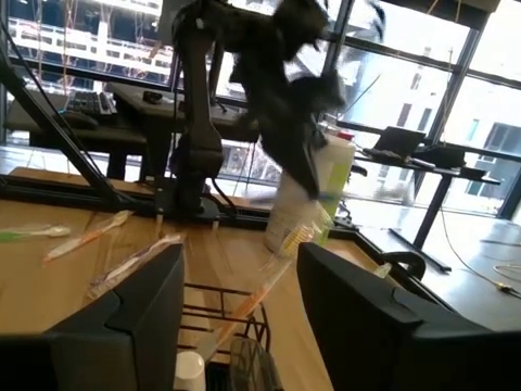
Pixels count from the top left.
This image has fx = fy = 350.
the white cap located at <190, 367> depth estimate (inches) = 9
TCP correction for the white cap located at <190, 367> (inches; positive means left and up) = [1, -5]
